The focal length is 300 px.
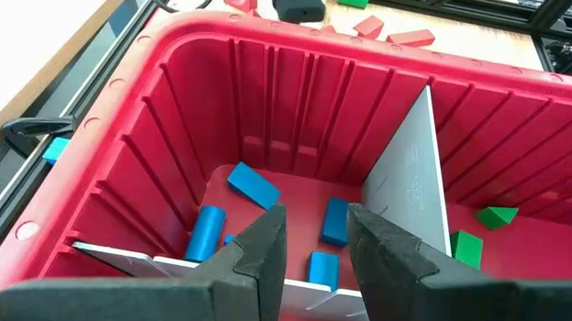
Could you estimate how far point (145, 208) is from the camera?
0.731ft

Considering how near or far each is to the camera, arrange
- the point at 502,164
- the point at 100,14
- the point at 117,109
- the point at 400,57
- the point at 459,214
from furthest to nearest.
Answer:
1. the point at 100,14
2. the point at 459,214
3. the point at 502,164
4. the point at 400,57
5. the point at 117,109

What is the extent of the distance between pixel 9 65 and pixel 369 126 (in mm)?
472

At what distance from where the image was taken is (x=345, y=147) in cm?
32.1

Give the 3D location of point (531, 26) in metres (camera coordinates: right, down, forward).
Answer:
(0.500, -0.274, 0.596)

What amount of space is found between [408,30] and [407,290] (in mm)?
623

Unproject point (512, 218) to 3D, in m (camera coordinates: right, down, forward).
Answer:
(0.294, 0.076, 0.377)

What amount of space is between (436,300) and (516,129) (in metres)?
0.278

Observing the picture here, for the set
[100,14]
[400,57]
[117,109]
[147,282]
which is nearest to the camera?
[147,282]

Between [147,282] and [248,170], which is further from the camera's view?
[248,170]

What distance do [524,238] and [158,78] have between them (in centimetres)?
45.0

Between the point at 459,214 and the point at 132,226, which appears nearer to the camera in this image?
the point at 132,226

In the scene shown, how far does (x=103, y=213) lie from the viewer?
17.6 cm

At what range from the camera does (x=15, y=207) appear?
13.08 inches

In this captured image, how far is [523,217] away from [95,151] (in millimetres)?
475

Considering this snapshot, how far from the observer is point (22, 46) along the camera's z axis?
1.370 feet

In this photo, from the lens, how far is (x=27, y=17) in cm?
44.6

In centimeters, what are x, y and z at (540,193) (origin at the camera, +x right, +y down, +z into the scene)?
(28.8, 3.7, 32.8)

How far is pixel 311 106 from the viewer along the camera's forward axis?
0.920ft

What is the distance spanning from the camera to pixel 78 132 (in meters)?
0.171

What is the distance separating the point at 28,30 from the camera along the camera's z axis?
43.4 centimetres

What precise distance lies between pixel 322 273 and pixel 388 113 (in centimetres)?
17.2

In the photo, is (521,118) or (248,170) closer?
(521,118)
